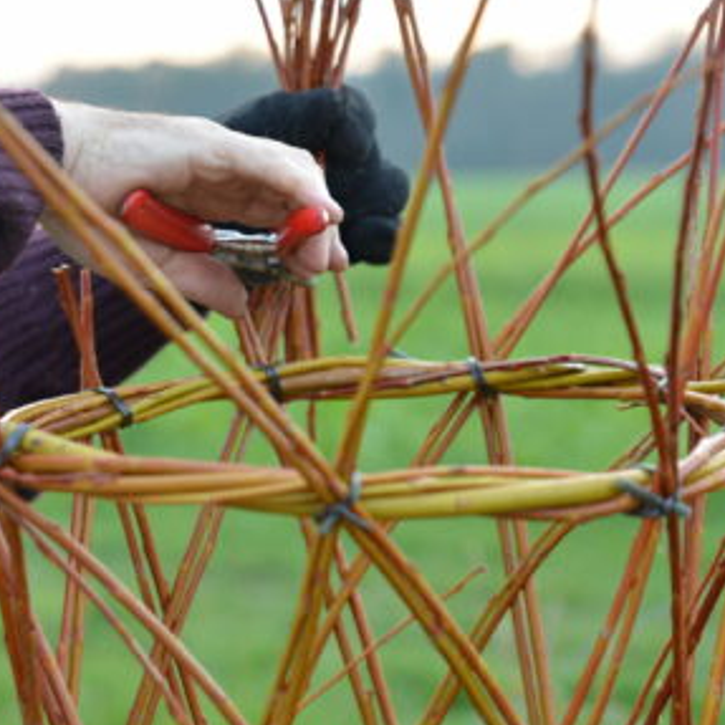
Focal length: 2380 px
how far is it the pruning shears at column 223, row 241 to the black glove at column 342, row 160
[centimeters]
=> 12.9 cm
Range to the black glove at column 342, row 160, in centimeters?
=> 140.2 cm
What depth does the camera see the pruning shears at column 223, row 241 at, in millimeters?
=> 1303 mm
